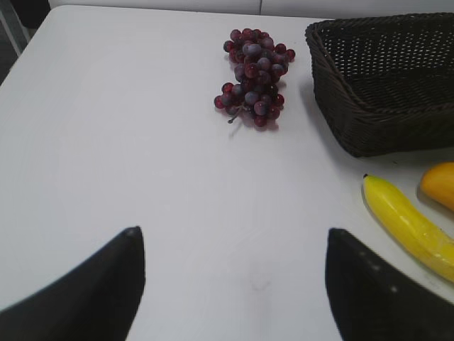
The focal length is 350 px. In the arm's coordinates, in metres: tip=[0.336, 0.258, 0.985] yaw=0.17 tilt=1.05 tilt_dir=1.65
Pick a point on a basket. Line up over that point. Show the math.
Basket: at (368, 120)
Spot straight below the gripper: below the picture
Error right in the picture ≈ 0.155 m
Error up in the picture ≈ 0.203 m
Picture right, in the arm's axes = (cos(yaw), sin(yaw)) = (cos(0.17), sin(0.17)) = (0.986, 0.169)
Picture up, in the arm's axes = (-sin(yaw), cos(yaw)) = (-0.169, 0.986)
Move = error right * picture right + error up * picture up = 0.155 * (0.986, 0.169) + 0.203 * (-0.169, 0.986) = (0.119, 0.226) m
Target = tip + move = (0.336, 0.258) + (0.119, 0.226) = (0.455, 0.484) m
Length of the move = sqrt(0.119^2 + 0.226^2) = 0.255 m
Already lined up (within 0.02 m)? 0.255 >= 0.02, so no
